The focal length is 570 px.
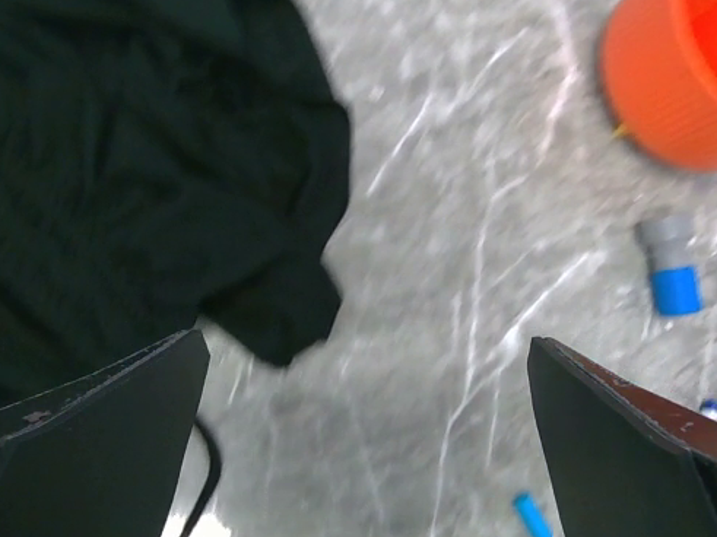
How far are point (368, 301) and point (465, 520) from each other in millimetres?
146

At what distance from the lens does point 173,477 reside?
131 millimetres

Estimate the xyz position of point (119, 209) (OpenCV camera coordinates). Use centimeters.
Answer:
(-11.1, -2.7, 27.1)

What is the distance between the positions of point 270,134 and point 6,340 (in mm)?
170

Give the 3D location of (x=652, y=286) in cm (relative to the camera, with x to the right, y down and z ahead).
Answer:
(20.6, 1.3, 38.9)

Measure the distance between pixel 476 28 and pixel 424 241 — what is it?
155mm

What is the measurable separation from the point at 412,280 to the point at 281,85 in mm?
139

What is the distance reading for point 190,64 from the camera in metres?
0.316

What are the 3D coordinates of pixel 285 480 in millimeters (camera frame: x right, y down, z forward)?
(-42, 122, 326)

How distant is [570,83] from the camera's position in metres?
0.399

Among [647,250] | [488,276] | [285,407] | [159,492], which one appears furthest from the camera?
[647,250]

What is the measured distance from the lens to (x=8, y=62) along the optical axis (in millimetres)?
265

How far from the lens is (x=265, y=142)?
1.095ft

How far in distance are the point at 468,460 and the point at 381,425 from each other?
0.059m

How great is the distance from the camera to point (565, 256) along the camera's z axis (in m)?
0.380

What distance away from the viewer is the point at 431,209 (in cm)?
36.6

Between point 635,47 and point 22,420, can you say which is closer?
point 22,420

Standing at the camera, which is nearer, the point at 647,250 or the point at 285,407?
the point at 285,407

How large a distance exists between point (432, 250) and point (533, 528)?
0.183 meters

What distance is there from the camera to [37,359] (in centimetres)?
27.1

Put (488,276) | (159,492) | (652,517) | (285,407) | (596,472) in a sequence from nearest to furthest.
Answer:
(652,517) < (596,472) < (159,492) < (285,407) < (488,276)

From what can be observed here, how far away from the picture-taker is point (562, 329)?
0.372m
